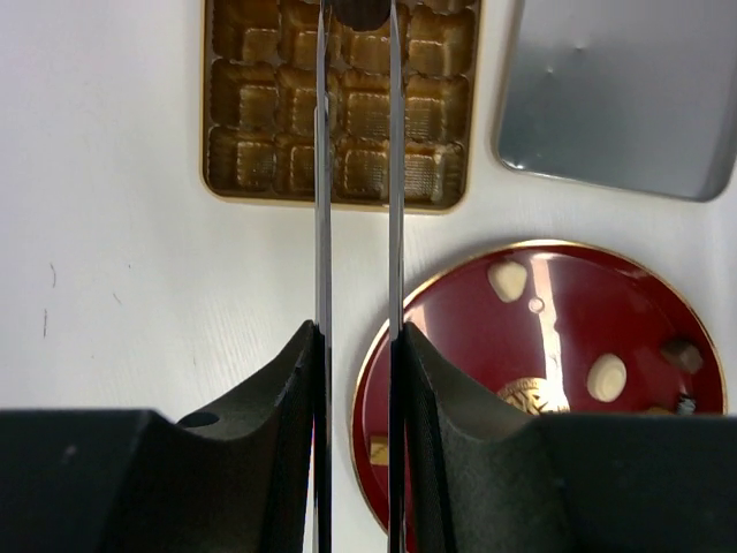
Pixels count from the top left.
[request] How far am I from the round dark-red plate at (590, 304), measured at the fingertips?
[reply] About 11.2 in.
